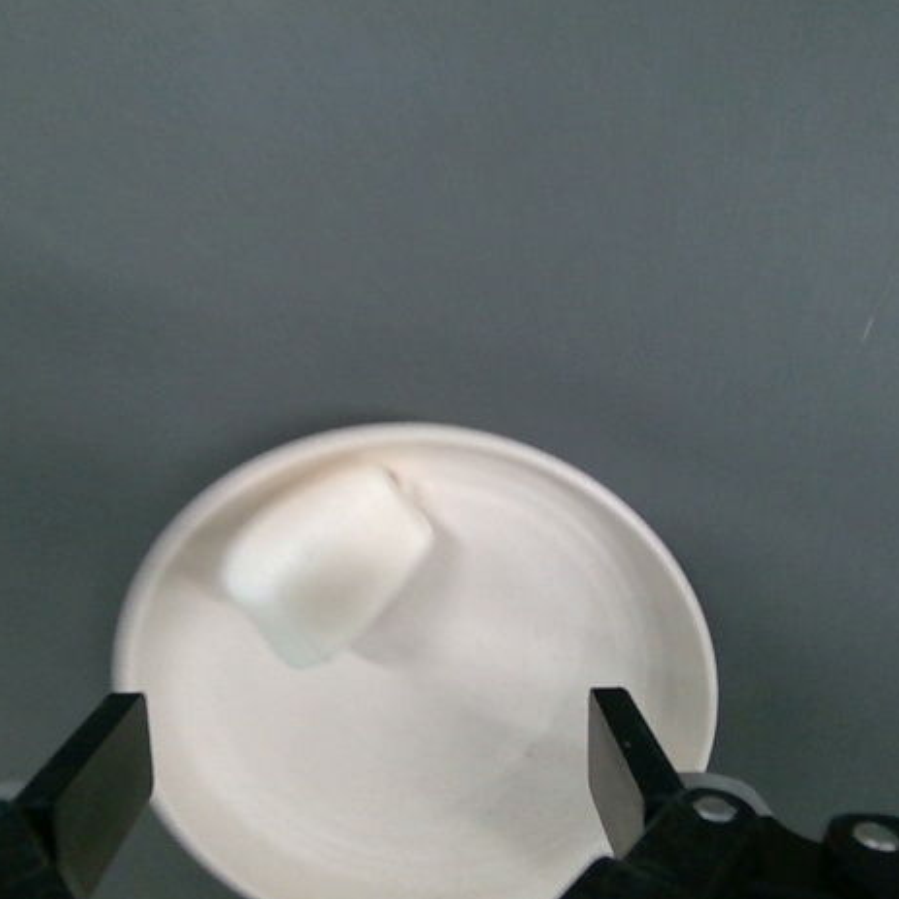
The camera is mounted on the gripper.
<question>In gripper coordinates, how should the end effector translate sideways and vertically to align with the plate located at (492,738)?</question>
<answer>Right: 3.6 cm, down: 4.9 cm.</answer>
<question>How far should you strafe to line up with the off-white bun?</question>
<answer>Left: 2.0 cm.</answer>
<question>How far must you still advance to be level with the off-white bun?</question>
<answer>8.6 cm.</answer>
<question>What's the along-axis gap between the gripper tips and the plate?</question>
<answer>10.2 cm.</answer>
